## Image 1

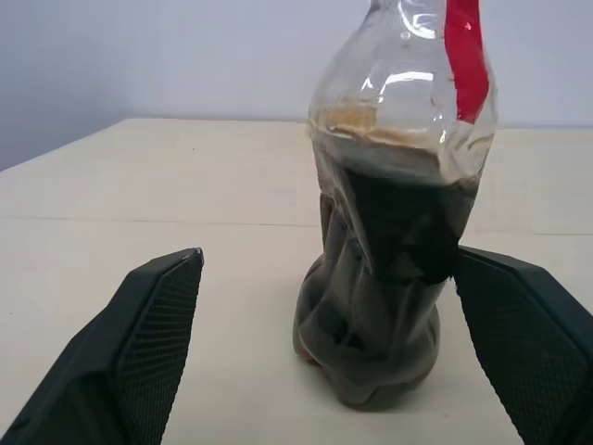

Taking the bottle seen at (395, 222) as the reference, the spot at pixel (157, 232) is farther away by 17.7 cm.
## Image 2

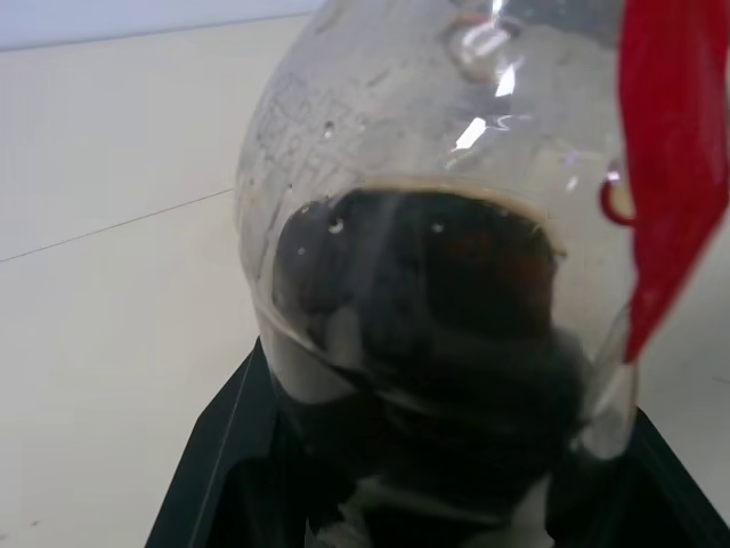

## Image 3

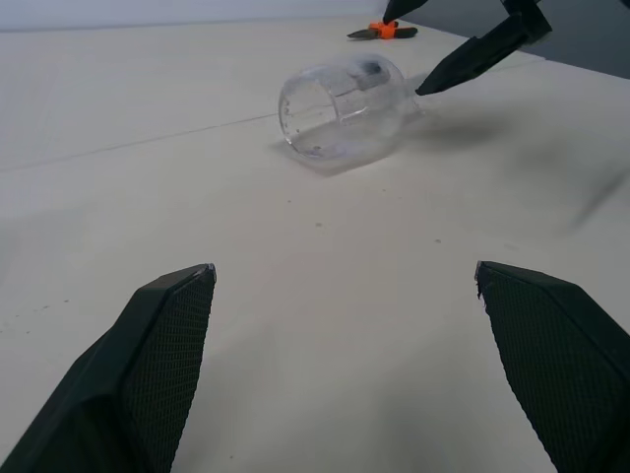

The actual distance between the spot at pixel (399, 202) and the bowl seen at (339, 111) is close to 8.3 cm.
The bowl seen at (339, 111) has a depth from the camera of 28.4 cm.
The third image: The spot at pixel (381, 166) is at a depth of 29.1 cm.
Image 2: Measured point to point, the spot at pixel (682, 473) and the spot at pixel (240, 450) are 6.5 cm apart.
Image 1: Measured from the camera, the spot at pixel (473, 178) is 8.4 cm away.
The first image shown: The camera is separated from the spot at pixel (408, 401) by 12.6 cm.
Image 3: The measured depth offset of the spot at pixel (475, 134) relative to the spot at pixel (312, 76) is 5.5 cm.
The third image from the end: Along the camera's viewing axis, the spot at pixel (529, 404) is 6.9 cm out.
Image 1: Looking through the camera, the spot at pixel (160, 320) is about 7.1 cm away.
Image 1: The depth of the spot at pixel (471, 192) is 8.4 cm.
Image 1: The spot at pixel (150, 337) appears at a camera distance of 6.7 cm.
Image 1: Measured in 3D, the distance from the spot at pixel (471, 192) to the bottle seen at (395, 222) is 1.9 cm.
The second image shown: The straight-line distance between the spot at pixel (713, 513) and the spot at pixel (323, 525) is 5.6 cm.
